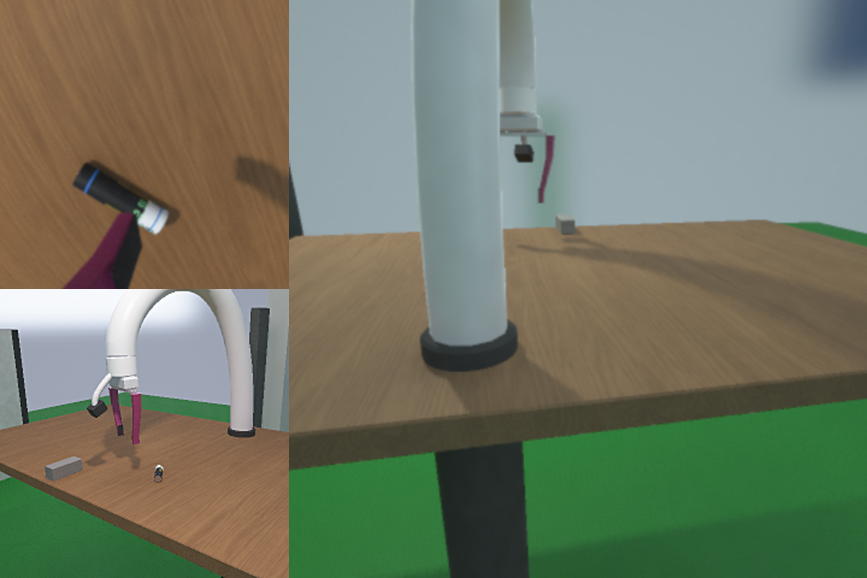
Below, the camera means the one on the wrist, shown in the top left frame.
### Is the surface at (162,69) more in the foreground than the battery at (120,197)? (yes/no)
yes

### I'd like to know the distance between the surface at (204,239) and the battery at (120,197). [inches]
2.8 in

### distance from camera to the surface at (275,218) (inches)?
7.1 in

